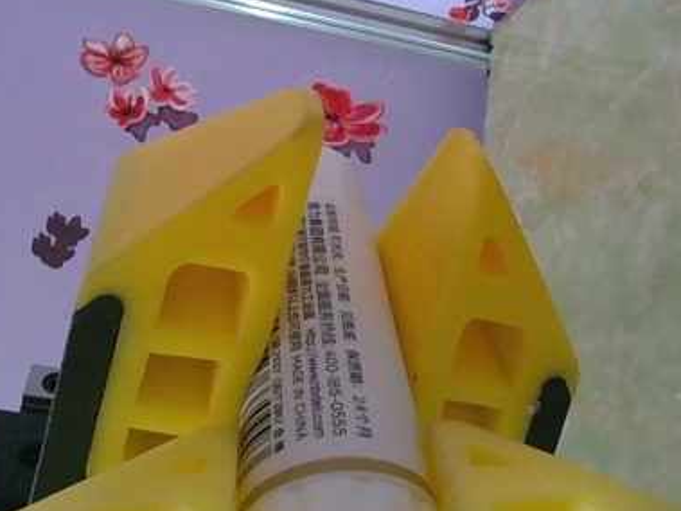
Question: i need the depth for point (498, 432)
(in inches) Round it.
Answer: 4 in

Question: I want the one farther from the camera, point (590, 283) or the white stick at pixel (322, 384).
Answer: Point (590, 283)

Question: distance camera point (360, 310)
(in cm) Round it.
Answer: 10 cm

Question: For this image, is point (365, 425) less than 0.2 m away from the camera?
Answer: Yep

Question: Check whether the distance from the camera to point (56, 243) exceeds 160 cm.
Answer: Nope

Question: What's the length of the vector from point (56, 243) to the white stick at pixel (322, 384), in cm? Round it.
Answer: 67 cm

